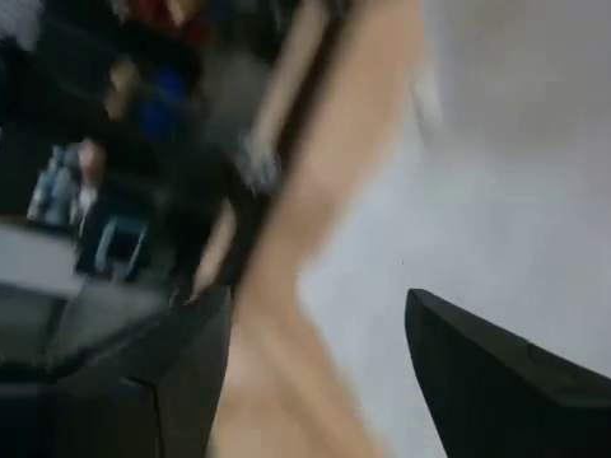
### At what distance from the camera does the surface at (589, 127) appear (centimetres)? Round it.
Maybe 31 centimetres.

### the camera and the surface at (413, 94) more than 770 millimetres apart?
no

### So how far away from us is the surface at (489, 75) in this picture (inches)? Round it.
Close to 16 inches.

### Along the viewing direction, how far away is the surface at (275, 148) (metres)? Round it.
That's 0.71 metres.

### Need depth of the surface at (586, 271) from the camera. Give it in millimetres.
I'd say 285 millimetres.

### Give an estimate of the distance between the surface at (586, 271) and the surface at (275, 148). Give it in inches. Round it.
Straight line: 20 inches.

